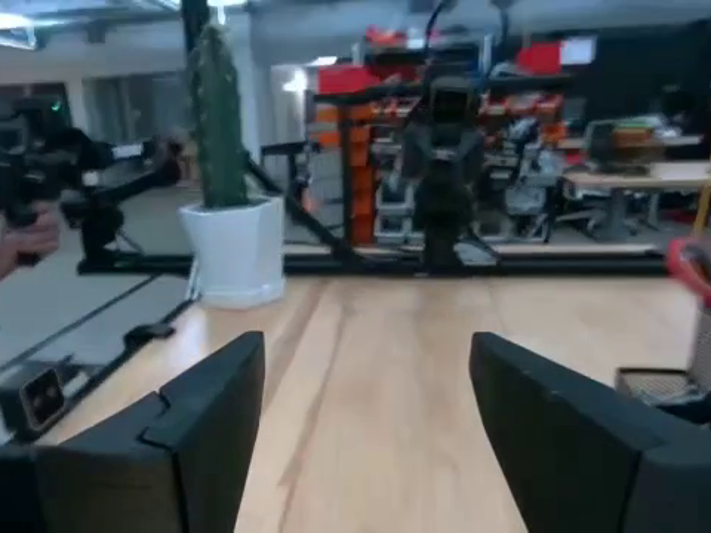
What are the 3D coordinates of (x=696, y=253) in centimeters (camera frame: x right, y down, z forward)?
(25.8, -0.9, 38.0)

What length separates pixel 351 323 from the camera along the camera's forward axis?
0.599 m

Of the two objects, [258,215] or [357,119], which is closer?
[258,215]

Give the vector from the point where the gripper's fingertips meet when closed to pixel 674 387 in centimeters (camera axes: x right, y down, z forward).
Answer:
(24.9, 7.7, 28.4)

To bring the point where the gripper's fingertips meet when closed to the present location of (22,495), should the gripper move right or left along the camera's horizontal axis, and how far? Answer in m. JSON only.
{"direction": "left", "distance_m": 0.027}

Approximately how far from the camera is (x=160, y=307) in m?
0.662

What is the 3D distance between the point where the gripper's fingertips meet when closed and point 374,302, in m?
0.560

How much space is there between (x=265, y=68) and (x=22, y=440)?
5.090m

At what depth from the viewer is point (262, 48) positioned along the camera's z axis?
4.858 meters

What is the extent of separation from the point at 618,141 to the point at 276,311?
250.8cm

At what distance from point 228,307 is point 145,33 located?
5147 mm

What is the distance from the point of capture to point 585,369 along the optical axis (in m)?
0.485

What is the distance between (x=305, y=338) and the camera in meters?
0.564

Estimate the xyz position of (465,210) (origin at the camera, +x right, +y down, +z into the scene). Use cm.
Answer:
(16.6, -8.4, 74.3)

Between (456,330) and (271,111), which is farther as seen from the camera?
(271,111)

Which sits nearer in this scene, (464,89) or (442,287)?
(464,89)

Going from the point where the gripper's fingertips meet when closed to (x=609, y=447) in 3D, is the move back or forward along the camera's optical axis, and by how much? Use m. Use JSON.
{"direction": "back", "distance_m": 0.045}

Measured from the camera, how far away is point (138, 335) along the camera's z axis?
0.568 metres

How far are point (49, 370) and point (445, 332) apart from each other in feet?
1.348

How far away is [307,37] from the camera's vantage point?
482.8 cm

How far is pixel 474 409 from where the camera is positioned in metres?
0.424

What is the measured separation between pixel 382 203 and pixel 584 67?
10.268 ft

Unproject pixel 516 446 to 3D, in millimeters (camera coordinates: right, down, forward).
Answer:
(29, 32, 88)

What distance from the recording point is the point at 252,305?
2.148ft

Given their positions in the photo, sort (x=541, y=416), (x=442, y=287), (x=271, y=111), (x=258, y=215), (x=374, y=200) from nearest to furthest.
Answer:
(x=541, y=416) < (x=258, y=215) < (x=442, y=287) < (x=374, y=200) < (x=271, y=111)

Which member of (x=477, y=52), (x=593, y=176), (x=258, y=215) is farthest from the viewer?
(x=477, y=52)

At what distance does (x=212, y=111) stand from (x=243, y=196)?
0.115m
